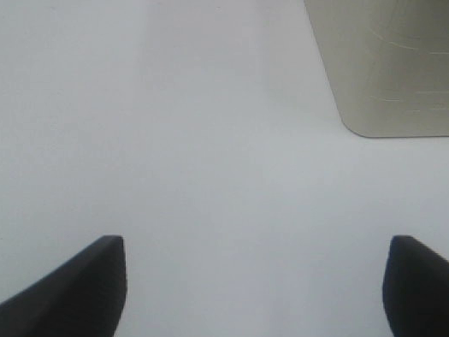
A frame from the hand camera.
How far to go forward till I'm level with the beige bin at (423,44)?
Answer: About 28.8 cm, forward only.
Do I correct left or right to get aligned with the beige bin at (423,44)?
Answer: Right, as far as I can tell.
